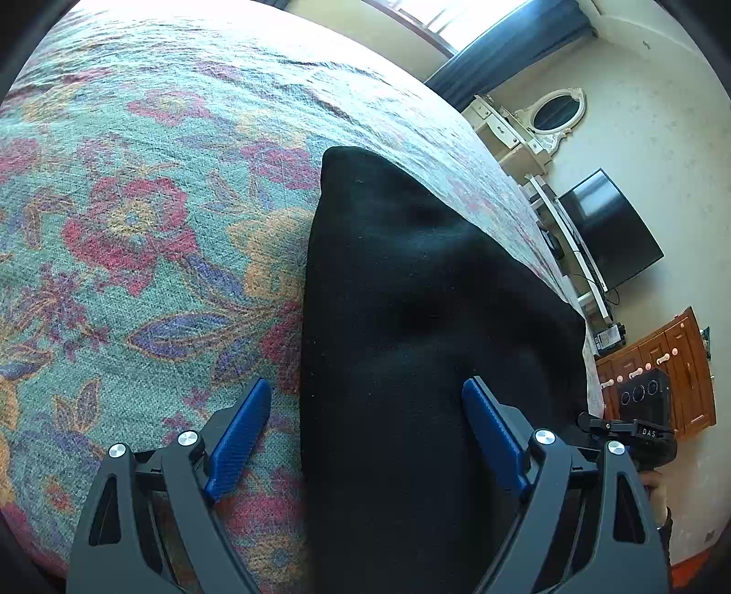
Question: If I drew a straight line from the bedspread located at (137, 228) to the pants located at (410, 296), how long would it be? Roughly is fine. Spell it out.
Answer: One hundred thirty-seven millimetres.

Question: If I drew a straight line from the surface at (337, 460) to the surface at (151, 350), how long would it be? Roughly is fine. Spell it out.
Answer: Eighty-two millimetres.

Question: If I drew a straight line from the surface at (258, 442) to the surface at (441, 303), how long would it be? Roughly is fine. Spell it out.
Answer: One hundred six millimetres.

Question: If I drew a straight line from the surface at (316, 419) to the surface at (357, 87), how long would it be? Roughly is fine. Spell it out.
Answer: Five hundred sixty-two millimetres.

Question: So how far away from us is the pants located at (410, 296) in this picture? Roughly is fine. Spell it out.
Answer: One hundred twenty-eight millimetres.

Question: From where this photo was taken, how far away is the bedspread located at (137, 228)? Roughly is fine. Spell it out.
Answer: Ninety-six millimetres.

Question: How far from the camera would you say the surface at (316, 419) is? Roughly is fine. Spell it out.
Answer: Ninety-five millimetres.

